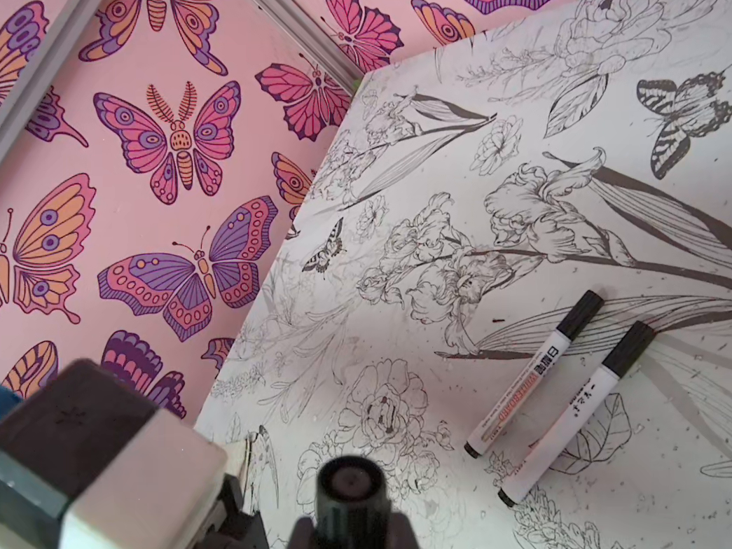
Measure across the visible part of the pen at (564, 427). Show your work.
Physical size ≈ 13.7 cm
Endpoints: (503, 502), (648, 326)
Size in the image = √((648 − 503)² + (502 − 326)²) = 228 px
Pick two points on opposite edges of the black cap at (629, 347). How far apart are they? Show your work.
Physical size ≈ 3.4 cm
Endpoints: (610, 370), (648, 326)
Size in the image = √((648 − 610)² + (370 − 326)²) = 58 px
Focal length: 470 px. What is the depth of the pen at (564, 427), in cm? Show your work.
Depth = focal length × physical size / size in the image = 470 × 13.7 / 228 = 28.2 cm
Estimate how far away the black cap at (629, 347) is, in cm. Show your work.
Depth = focal length × physical size / size in the image = 470 × 3.4 / 58 = 27.6 cm
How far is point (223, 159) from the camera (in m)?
0.760
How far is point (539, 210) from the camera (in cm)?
40.2
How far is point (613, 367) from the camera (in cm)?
29.3
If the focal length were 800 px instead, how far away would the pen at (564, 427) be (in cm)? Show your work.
Depth = focal length × physical size / size in the image = 800 × 13.7 / 228 = 48.1 cm
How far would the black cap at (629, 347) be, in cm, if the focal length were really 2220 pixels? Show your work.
Depth = focal length × physical size / size in the image = 2220 × 3.4 / 58 = 130.1 cm
